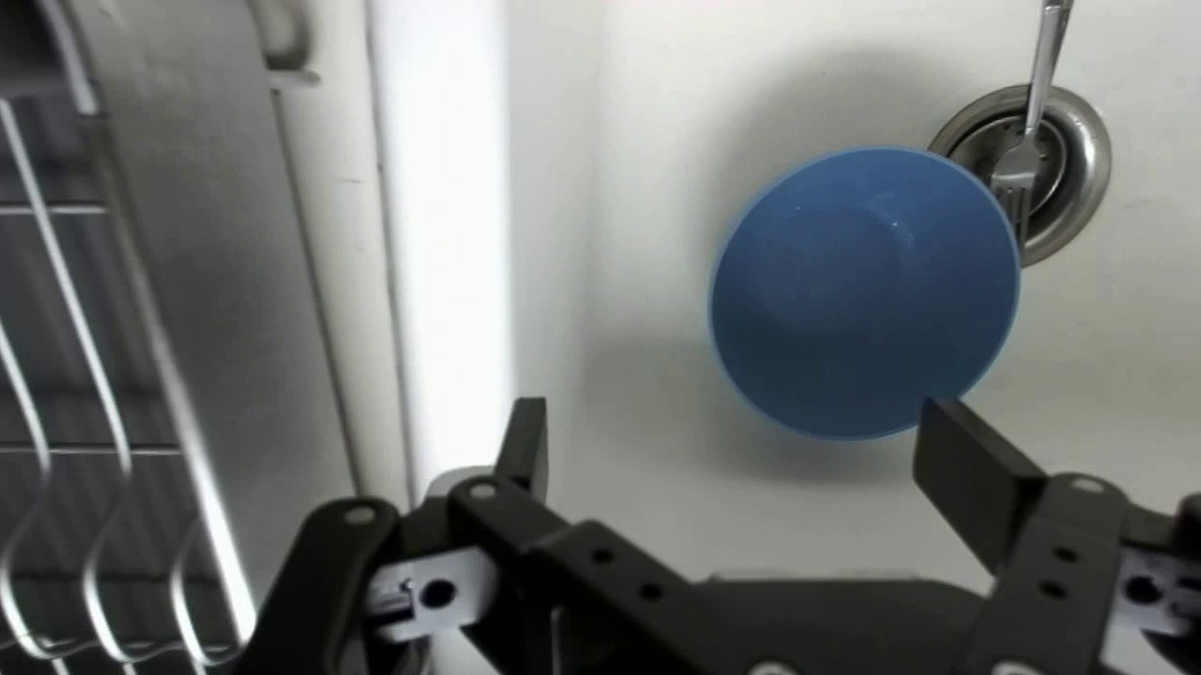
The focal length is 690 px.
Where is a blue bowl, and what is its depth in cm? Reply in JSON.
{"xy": [863, 292], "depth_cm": 44.0}
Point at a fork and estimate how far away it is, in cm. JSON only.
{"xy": [1017, 169], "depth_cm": 41.3}
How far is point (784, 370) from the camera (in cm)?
43.5
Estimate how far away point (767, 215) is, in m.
0.42
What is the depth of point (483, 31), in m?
0.23
